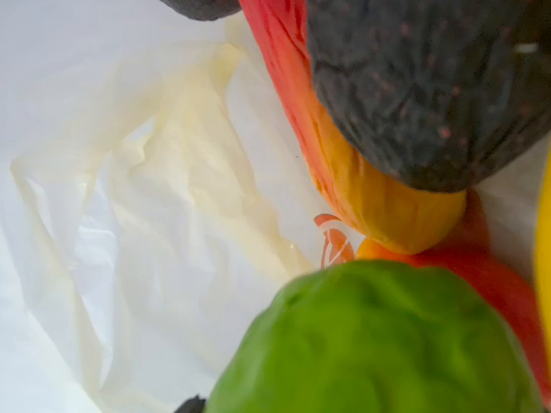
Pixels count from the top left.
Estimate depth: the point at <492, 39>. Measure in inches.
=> Its depth is about 1.8 in.
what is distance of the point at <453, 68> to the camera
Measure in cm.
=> 5.0 cm.
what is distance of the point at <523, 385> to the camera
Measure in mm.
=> It's roughly 69 mm from the lens.
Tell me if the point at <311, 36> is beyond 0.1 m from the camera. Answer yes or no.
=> no
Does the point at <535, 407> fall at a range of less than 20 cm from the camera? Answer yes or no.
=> yes
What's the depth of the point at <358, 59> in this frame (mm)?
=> Roughly 61 mm.
